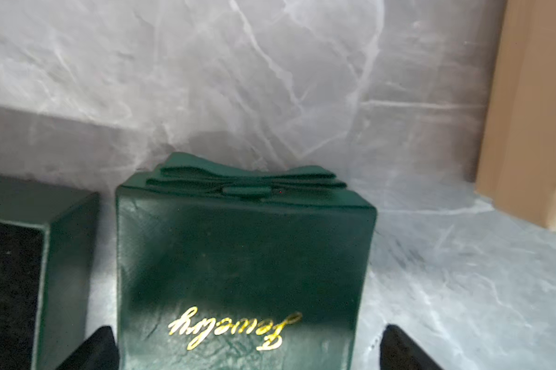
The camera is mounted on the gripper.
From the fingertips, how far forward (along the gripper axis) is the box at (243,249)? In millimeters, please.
16 millimetres
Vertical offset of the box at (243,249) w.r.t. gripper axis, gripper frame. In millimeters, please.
up 20 millimetres
